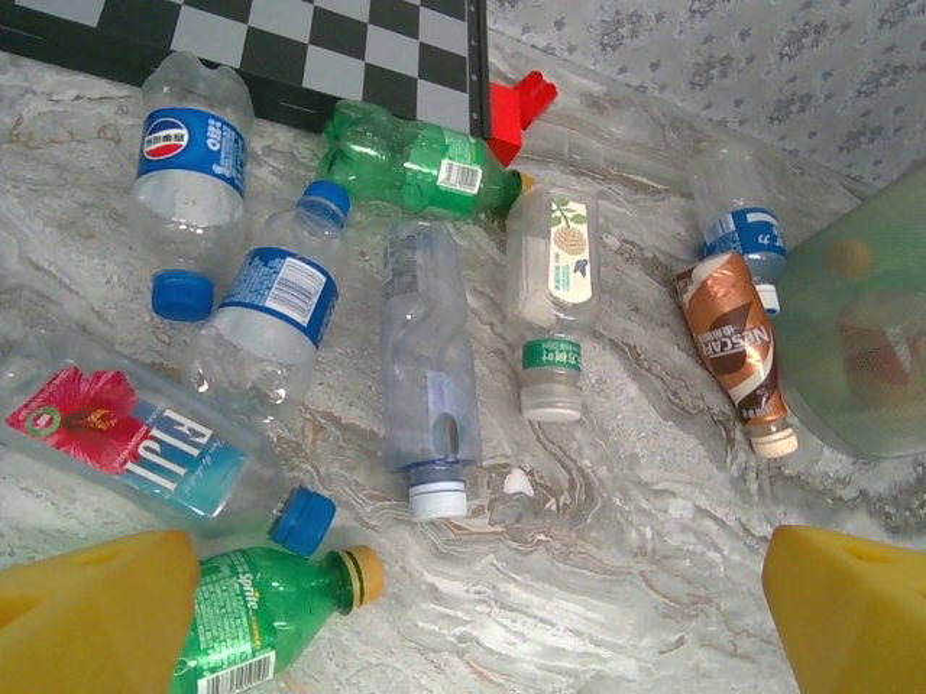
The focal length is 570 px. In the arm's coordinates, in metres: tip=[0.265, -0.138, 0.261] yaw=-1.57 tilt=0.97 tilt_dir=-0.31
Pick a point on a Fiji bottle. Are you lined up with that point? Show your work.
Fiji bottle: pixel (123, 435)
Spot straight below the gripper: (299, 599)
Error right in the image ≈ -0.086 m
Error up in the image ≈ 0.064 m
Image right, in the arm's axes = (cos(yaw), sin(yaw)) = (cos(-1.57), sin(-1.57)) = (0.001, -1.000)
Image up, in the arm's axes = (-sin(yaw), cos(yaw)) = (1.000, 0.001)
Move = error right × image right + error up × image up = -0.086 × (0.001, -1.000) + 0.064 × (1.000, 0.001) = (0.064, 0.086) m
New position = tip + move = (0.265, -0.138) + (0.064, 0.086) = (0.329, -0.052) m
Distance to move = √(0.064² + 0.086²) = 0.107 m
Lined up (within 0.02 m)? 0.107 ≥ 0.02, so no
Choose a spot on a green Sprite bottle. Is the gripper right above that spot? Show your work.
Green Sprite bottle: pixel (262, 615)
Spot straight below the gripper: (299, 599)
Error right in the image ≈ -0.016 m
Error up in the image ≈ -0.007 m
Image right, in the arm's axes = (cos(yaw), sin(yaw)) = (cos(-1.57), sin(-1.57)) = (0.001, -1.000)
Image up, in the arm's axes = (-sin(yaw), cos(yaw)) = (1.000, 0.001)
Move = error right × image right + error up × image up = -0.016 × (0.001, -1.000) + (-0.007) × (1.000, 0.001) = (-0.007, 0.016) m
New position = tip + move = (0.265, -0.138) + (-0.007, 0.016) = (0.258, -0.122) m
Distance to move = √((-0.007)² + 0.016²) = 0.017 m
Lined up (within 0.02 m)? 0.017 < 0.02, so yes
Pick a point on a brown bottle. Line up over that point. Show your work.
Brown bottle: pixel (731, 349)
Spot straight below the gripper: (299, 599)
Error right in the image ≈ 0.300 m
Error up in the image ≈ 0.184 m
Image right, in the arm's axes = (cos(yaw), sin(yaw)) = (cos(-1.57), sin(-1.57)) = (0.001, -1.000)
Image up, in the arm's axes = (-sin(yaw), cos(yaw)) = (1.000, 0.001)
Move = error right × image right + error up × image up = 0.300 × (0.001, -1.000) + 0.184 × (1.000, 0.001) = (0.184, -0.300) m
New position = tip + move = (0.265, -0.138) + (0.184, -0.300) = (0.449, -0.438) m
Distance to move = √(0.184² + (-0.300)²) = 0.352 m
Lined up before the move (within 0.02 m)? 0.352 ≥ 0.02, so no
